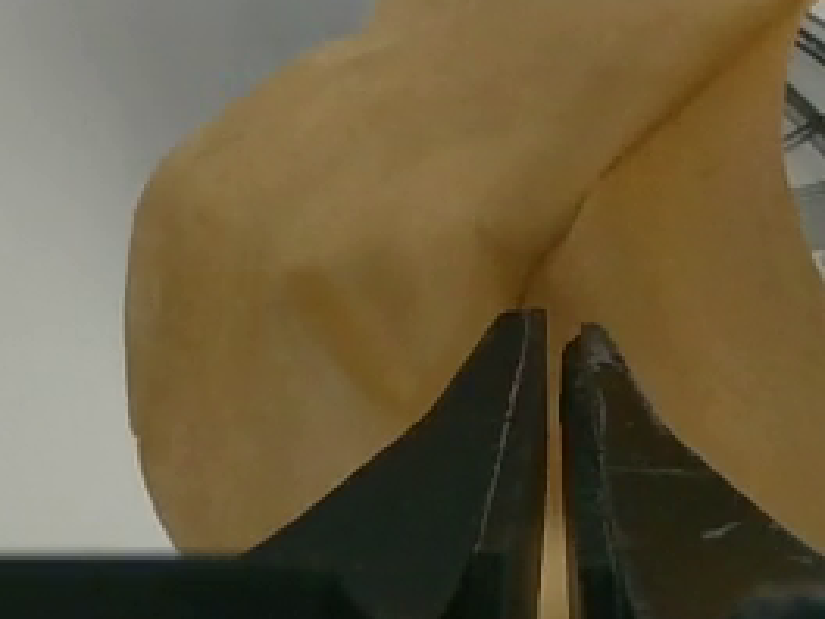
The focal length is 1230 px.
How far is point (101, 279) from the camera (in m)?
0.370
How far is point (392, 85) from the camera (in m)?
0.139
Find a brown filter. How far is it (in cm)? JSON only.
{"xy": [507, 148], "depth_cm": 14.2}
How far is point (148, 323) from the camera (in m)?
0.143
